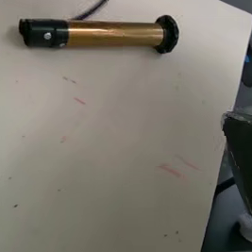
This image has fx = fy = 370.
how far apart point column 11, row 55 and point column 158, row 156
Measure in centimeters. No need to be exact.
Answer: 16 centimeters
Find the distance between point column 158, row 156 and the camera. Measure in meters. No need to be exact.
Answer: 0.31 meters
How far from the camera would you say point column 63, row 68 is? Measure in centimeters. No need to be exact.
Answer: 36 centimeters
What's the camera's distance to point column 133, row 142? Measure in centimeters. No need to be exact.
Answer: 31 centimeters
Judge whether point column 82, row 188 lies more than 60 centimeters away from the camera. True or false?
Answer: false
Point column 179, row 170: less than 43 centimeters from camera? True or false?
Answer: true
